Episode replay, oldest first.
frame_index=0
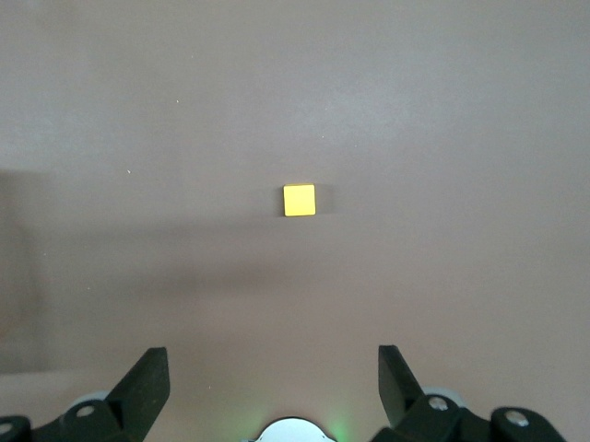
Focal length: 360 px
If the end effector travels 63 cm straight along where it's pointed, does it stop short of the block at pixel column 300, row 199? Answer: no
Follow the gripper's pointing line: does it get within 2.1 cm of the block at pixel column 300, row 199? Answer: no
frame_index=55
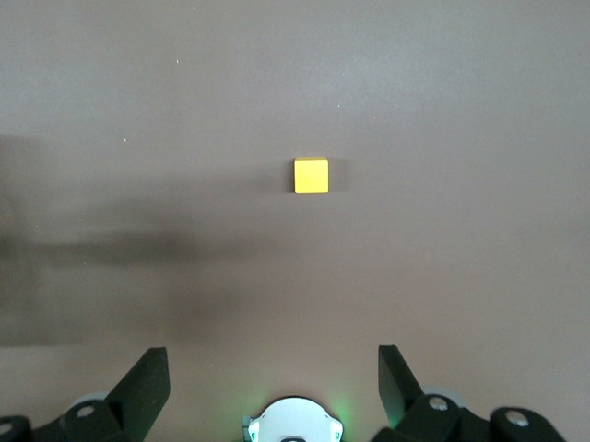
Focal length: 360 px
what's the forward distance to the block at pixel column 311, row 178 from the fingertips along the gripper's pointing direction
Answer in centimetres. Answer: Projected onto the approach axis, the distance from the fingertips to the block at pixel column 311, row 178 comes to 38.7 cm.
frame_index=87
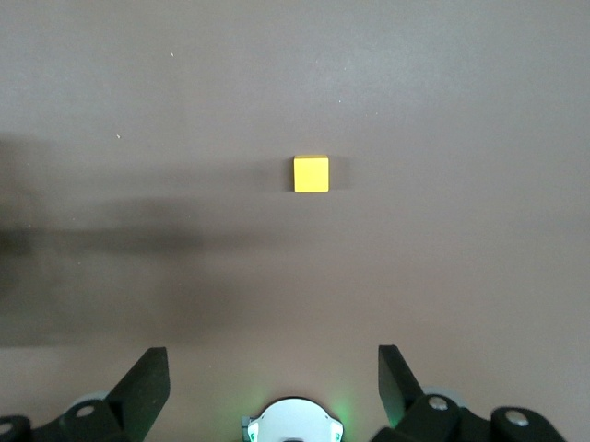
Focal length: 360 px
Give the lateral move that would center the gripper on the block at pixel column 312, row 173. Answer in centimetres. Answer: With respect to the gripper tips, the lateral displacement of the block at pixel column 312, row 173 is 3.6 cm right.
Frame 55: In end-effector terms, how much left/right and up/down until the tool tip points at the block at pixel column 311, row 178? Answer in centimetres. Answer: In its own frame, the gripper should go toward the block at pixel column 311, row 178 by 3.5 cm right and 8.2 cm up.
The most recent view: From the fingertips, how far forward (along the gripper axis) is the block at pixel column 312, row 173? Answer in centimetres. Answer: Along the tool axis, the block at pixel column 312, row 173 sits beyond the tool tip by 36.9 cm.
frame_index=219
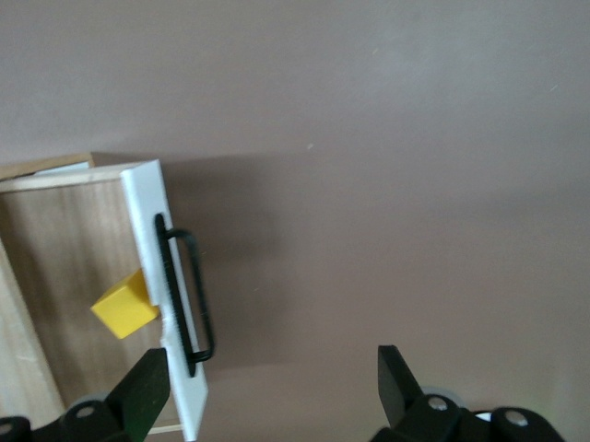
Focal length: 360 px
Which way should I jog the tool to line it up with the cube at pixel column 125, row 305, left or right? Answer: Relative to the end effector, the cube at pixel column 125, row 305 falls on the left.
